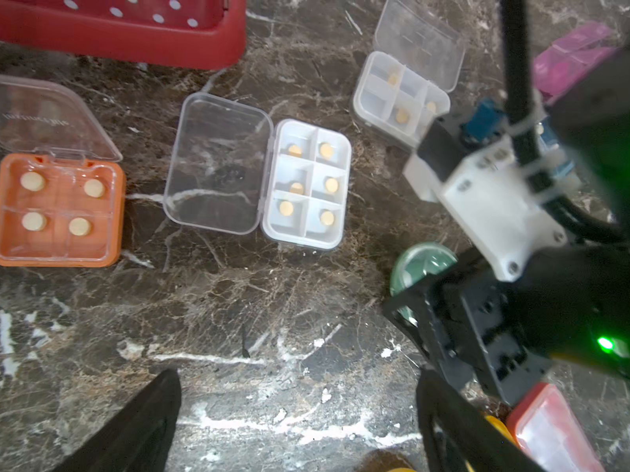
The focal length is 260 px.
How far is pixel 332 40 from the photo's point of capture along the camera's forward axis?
0.26 metres

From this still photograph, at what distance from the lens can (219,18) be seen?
18.0cm

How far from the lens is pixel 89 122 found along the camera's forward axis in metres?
0.14

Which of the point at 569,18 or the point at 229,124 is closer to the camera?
the point at 229,124

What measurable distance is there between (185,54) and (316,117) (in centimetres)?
11.2

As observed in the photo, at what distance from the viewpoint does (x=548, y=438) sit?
0.26 metres

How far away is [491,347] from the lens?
0.15m

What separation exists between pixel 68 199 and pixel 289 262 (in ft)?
0.52

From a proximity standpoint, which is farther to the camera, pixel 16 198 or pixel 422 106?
pixel 422 106

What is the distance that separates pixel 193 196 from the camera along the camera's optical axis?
0.20 m

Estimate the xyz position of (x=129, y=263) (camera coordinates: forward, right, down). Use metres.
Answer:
(0.182, -0.134, 0.018)

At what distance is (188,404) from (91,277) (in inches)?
4.25

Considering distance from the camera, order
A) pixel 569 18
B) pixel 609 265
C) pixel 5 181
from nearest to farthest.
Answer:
pixel 609 265 < pixel 5 181 < pixel 569 18

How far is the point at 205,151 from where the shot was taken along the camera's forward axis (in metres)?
0.21

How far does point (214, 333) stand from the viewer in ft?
0.64

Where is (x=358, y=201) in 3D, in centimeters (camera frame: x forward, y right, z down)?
(24.5, 3.8, -2.9)

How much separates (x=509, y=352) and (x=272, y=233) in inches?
6.25

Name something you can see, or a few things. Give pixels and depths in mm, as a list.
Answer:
- orange box (58, 211): 160 mm
